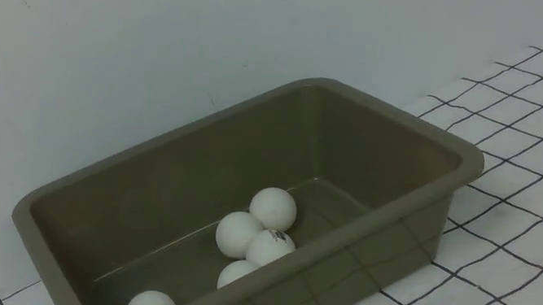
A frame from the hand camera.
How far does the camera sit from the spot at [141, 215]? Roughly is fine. ~61 cm
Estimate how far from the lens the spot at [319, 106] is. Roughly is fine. ~66 cm
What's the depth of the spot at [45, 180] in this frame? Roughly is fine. ~60 cm
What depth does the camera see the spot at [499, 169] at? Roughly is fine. ~66 cm
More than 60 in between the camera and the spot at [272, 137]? no
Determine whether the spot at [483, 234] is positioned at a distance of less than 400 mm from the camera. no
